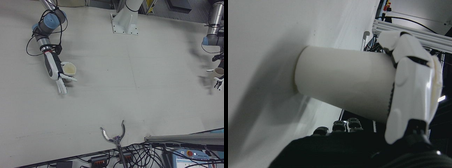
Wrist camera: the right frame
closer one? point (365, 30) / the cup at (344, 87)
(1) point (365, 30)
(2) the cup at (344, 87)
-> 2
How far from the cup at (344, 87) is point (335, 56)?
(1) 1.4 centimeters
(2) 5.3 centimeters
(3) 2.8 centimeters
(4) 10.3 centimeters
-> 3
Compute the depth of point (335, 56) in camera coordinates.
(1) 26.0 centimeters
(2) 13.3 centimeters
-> 2
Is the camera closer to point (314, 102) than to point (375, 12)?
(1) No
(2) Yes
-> 2
